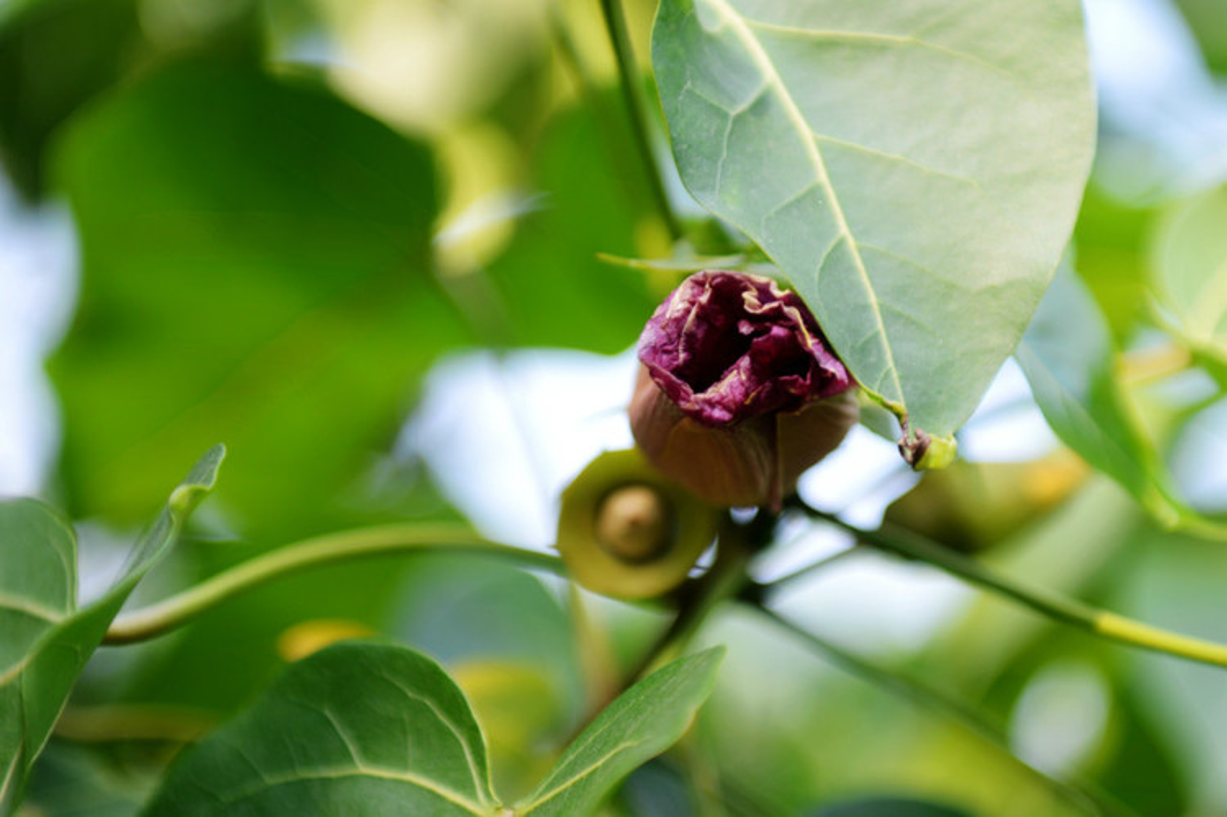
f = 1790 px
**The green seed pod or the flower bud at 738,390, which one's closer?**
The flower bud is closest.

**I want the one farther from the camera, the point at 292,264 or the green stem at 310,560.**
It would be the point at 292,264.

**Please report the distance between the lens and the blurred leaf at 244,295. A rough figure will do.**
The depth is 37 centimetres.

**What's the depth to the point at 934,67? A rough figure will do.**
It's roughly 21 centimetres from the lens.

**If I'm looking through this camera, how far away is the point at 296,436? A rough figure will do.**
It's 39 centimetres away.

**What's the depth of the point at 231,361 in this frame? A rough figure will do.**
It's roughly 38 centimetres from the lens.

